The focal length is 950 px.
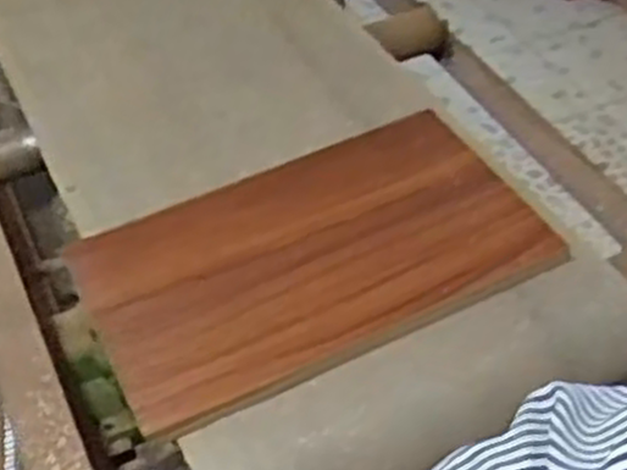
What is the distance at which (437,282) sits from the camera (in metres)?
0.823

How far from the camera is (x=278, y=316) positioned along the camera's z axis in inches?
31.56

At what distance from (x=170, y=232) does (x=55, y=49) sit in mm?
421

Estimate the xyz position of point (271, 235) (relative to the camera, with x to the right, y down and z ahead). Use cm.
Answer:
(-3.8, 0.0, 88.1)

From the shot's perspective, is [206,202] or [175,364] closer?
[175,364]

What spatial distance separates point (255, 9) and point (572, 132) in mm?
1438

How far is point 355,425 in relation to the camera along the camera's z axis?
2.445 ft

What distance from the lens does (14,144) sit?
3.588ft

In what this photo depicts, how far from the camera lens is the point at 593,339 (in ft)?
2.535

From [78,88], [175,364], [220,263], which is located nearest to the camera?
[175,364]

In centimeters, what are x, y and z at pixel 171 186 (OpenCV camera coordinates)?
(-15.6, -5.3, 107.3)

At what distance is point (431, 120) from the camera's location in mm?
993

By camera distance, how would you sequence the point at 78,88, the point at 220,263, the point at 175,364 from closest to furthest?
the point at 175,364
the point at 220,263
the point at 78,88

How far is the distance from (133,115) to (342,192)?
0.320 metres

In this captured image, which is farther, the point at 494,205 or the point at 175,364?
the point at 494,205

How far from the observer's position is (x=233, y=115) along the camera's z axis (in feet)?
3.715

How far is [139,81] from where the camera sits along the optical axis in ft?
3.812

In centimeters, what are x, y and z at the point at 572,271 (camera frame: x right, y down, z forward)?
(23.0, 3.2, 82.9)

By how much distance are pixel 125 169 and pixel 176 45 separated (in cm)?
20.5

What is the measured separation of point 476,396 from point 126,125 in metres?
0.551

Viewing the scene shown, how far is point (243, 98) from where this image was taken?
114.4 cm

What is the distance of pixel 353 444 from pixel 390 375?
0.067m

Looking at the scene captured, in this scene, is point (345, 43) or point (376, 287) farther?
point (345, 43)
